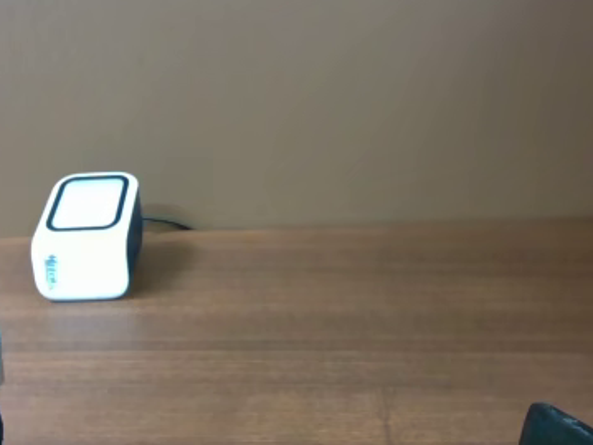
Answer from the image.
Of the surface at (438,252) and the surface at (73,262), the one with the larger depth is the surface at (438,252).
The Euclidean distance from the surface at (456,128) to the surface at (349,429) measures 381 mm.
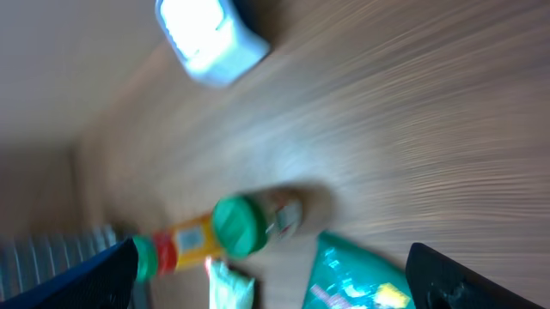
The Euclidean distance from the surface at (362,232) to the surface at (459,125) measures 135 mm.
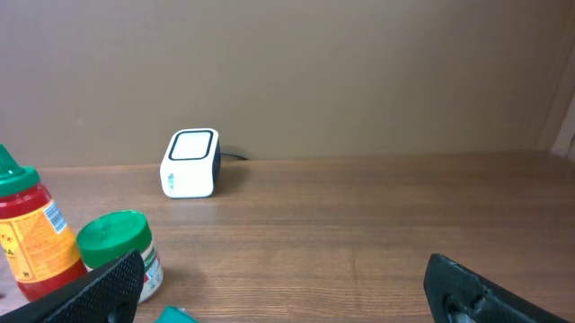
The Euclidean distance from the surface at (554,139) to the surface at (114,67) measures 931 mm.
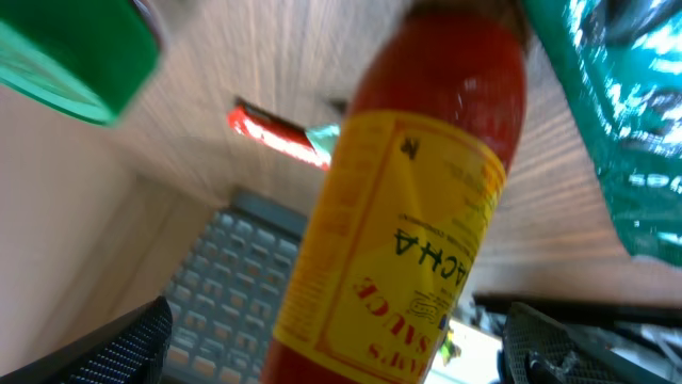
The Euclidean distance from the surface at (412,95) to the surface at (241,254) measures 437 mm.
